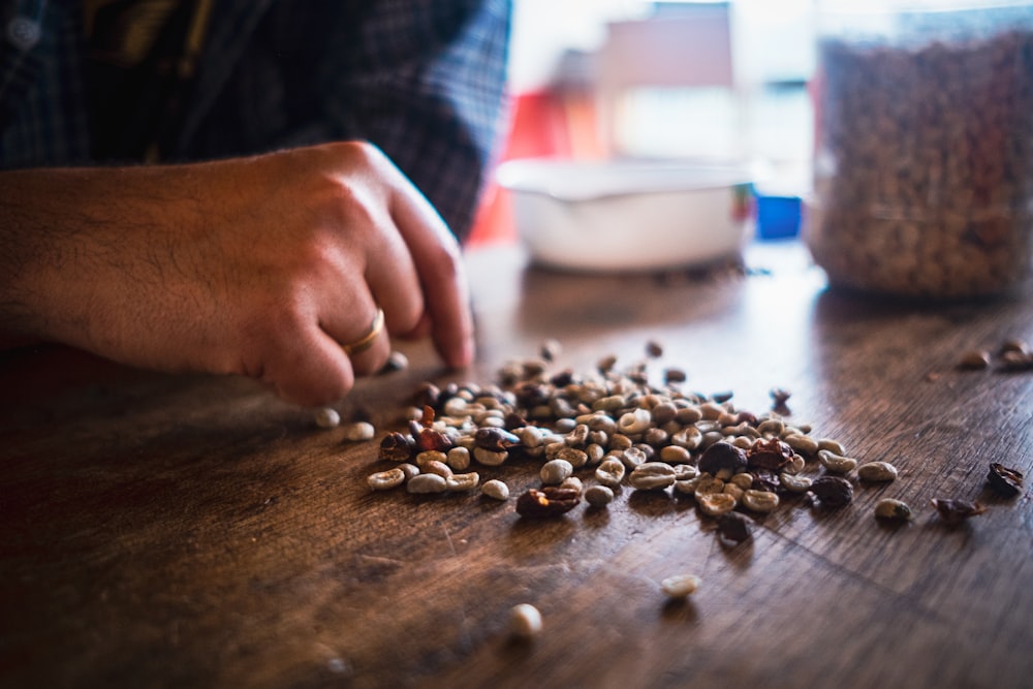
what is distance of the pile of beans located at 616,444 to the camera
46.6 cm
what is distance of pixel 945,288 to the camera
61.0 cm
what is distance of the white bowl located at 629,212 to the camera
69.3 cm
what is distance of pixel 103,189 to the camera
50.6 cm
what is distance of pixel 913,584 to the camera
37.7 cm
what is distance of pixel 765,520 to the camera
41.4 cm
